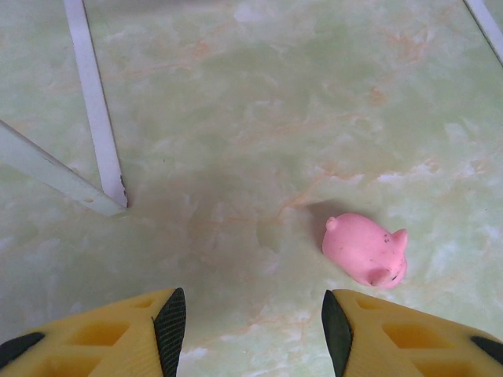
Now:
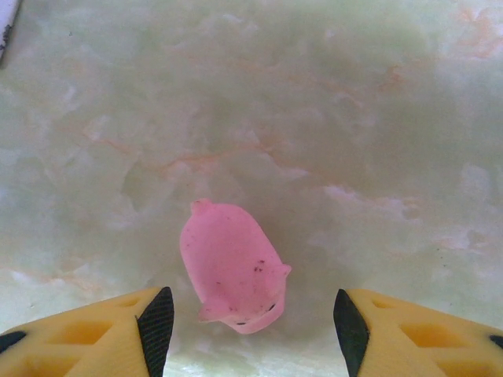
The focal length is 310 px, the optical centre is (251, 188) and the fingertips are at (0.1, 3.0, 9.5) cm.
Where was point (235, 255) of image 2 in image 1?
[370, 239]
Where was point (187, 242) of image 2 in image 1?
[339, 247]
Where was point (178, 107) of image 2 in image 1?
[263, 174]
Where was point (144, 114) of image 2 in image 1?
[244, 188]
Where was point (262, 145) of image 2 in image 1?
[327, 172]
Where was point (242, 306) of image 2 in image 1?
[392, 265]
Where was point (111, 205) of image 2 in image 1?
[259, 257]
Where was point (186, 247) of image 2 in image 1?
[340, 250]
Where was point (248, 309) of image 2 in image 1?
[396, 265]
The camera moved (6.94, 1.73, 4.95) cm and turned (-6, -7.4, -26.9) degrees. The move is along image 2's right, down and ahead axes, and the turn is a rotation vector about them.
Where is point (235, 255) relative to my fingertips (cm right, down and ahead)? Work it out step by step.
Match in image 1: (370, 239)
Lens distortion: small
Without the rotation = (370, 239) rotated by (6, 7.4, 26.9) degrees = (383, 268)
Parallax in x = 383 − 235 = 148 px
Pixels from centre = 383 − 251 = 132 px
Depth = (focal length × move right − pixels from centre × move ahead) ÷ parallax = (310 × 6.94 − 132 × 4.95) ÷ 148 = (2151.4 − 653.4) ÷ 148 = 1498 ÷ 148 = 10.1 cm
Right of the camera = (x − centre x) × depth ÷ focal length = (235 − 251) × 10.1 ÷ 310 = -0.5 cm
Down from the camera = (y − centre y) × depth ÷ focal length = (255 − 188) × 10.1 ÷ 310 = 2.2 cm
Offset = (right, down, depth) − fingertips = (-0.5, 2.2, 10.1) − (0.1, 3.0, 9.5) = (-0.6, -0.8, 0.6) cm
Between the fingers? maybe
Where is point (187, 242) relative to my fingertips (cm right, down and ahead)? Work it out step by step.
Match in image 1: (339, 247)
Lens distortion: small
Without the rotation = (339, 247) rotated by (6, 7.4, 26.9) degrees = (350, 260)
Parallax in x = 350 − 187 = 163 px
Pixels from centre = 350 − 251 = 99 px
Depth = (focal length × move right − pixels from centre × move ahead) ÷ parallax = (310 × 6.94 − 99 × 4.95) ÷ 163 = (2151.4 − 490.05) ÷ 163 = 1661.35 ÷ 163 = 10.2 cm
Right of the camera = (x − centre x) × depth ÷ focal length = (187 − 251) × 10.2 ÷ 310 = -2.1 cm
Down from the camera = (y − centre y) × depth ÷ focal length = (242 − 188) × 10.2 ÷ 310 = 1.8 cm
Offset = (right, down, depth) − fingertips = (-2.1, 1.8, 10.2) − (0.1, 3.0, 9.5) = (-2.2, -1.2, 0.7) cm
Between the fingers? maybe
